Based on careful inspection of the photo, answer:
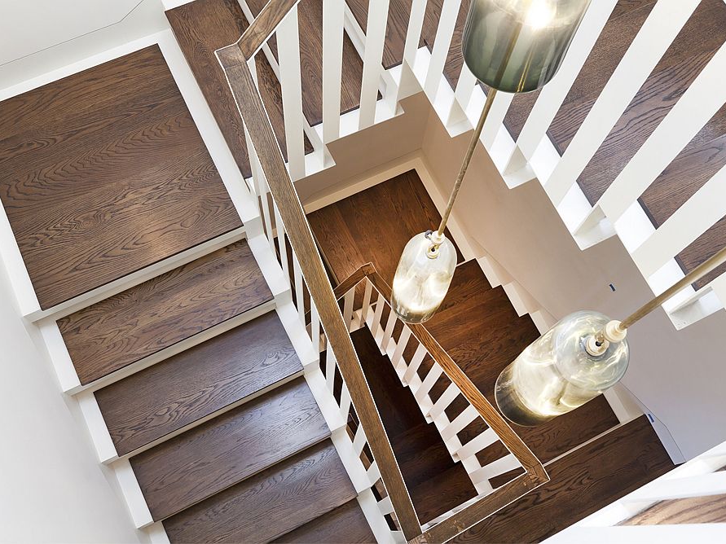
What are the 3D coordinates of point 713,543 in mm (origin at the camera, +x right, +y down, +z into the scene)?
(470, 365, 870)

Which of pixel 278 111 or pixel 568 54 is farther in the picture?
pixel 278 111

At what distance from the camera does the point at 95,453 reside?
258 cm

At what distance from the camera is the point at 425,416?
3.63m

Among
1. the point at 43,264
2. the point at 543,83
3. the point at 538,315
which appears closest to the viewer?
the point at 543,83

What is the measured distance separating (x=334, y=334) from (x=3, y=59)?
2.12 metres

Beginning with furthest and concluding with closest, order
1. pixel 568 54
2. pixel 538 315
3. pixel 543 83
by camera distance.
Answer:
1. pixel 538 315
2. pixel 568 54
3. pixel 543 83

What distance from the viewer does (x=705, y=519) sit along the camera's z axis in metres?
1.03

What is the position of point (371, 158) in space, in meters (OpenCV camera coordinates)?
(0.05, -0.66, 3.76)

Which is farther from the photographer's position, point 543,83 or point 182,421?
point 182,421

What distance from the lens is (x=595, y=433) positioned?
11.9 ft

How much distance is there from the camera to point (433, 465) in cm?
385

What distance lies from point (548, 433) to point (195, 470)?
6.43 ft

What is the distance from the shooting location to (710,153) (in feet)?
7.29

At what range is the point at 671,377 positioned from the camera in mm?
2754

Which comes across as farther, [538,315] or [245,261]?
[538,315]

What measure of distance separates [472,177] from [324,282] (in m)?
2.08

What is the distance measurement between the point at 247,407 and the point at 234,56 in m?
1.59

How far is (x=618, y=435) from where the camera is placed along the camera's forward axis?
128 inches

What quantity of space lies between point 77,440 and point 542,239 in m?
2.18

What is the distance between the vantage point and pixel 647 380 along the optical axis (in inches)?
118

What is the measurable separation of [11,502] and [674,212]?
6.64 feet

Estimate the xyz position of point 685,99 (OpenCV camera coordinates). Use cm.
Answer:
(83, -44, 166)
